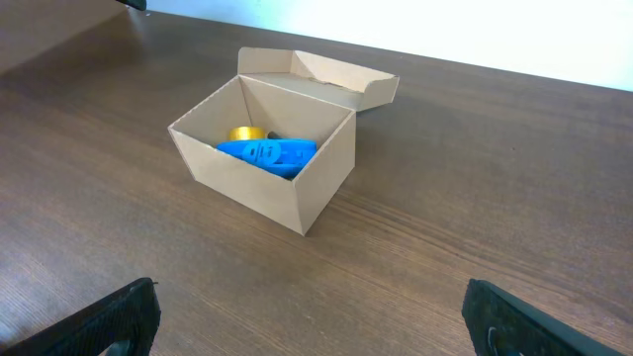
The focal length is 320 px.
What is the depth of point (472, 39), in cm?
59.3
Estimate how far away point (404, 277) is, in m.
0.354
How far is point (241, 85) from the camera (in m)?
0.476
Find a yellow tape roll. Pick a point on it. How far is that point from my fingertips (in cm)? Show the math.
Where the fingertips would meet: at (313, 294), depth ~ 9.5 cm
Yellow tape roll: at (247, 133), depth ~ 46.7 cm
Forward = object depth - fingertip depth = 46.7 - 9.5 = 37.2 cm
Right of the fingertips ~ -9.5 cm
Down from the fingertips ~ -9.8 cm
Straight-line distance = sqrt(forward**2 + right**2 + down**2) = sqrt(37.2**2 + (-9.5)**2 + (-9.8)**2) = 39.6 cm
